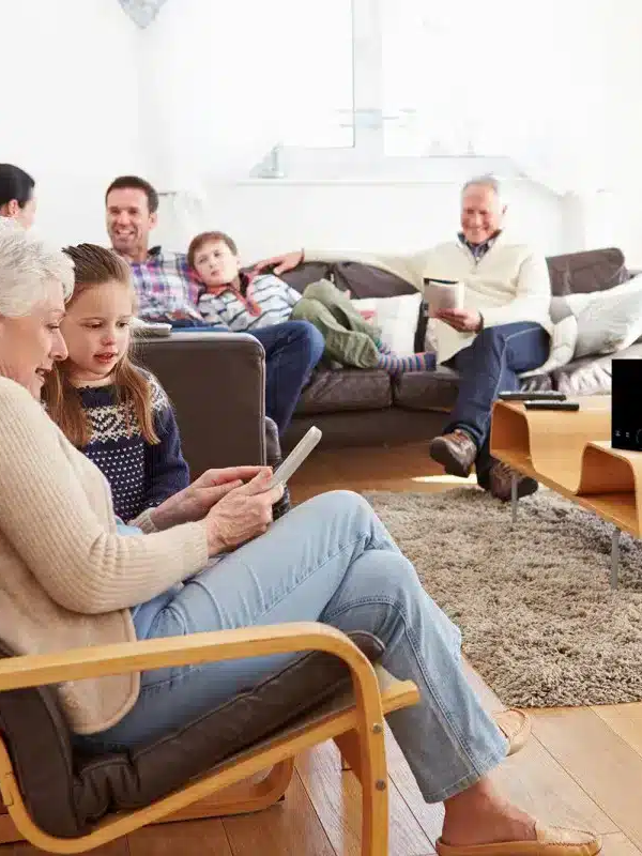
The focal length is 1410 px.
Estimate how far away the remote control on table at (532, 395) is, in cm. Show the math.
Endpoints: (497, 395), (566, 396)
True span ~ 22.8 cm
Apparent span = sqrt((566 - 497)**2 + (396 - 395)**2) = 69 px
Distance from the camera = focal length * true span / apparent span = 1410 * 22.8 / 69 = 465.9 cm
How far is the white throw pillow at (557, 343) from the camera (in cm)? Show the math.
Endpoints: (571, 315), (532, 377)
True span ~ 29.3 cm
Apparent span = sqrt((571 - 532)**2 + (377 - 315)**2) = 73 px
Distance from the camera = focal length * true span / apparent span = 1410 * 29.3 / 73 = 565.9 cm
